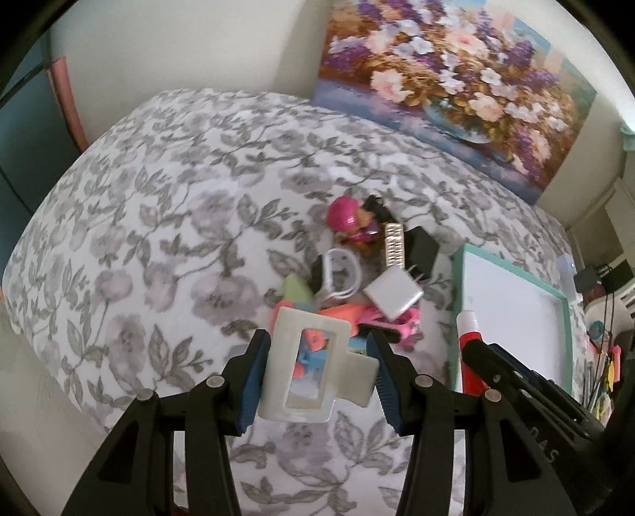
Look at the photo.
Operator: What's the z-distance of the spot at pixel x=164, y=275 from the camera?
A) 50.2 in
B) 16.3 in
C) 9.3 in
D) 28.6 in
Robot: C
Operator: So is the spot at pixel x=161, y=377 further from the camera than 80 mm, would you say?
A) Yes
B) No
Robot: A
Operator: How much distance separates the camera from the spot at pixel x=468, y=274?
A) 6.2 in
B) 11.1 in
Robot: B
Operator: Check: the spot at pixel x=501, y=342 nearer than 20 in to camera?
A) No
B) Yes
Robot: B
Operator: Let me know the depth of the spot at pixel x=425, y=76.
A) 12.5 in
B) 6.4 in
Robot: A
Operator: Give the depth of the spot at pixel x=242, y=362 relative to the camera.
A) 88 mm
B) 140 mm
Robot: A
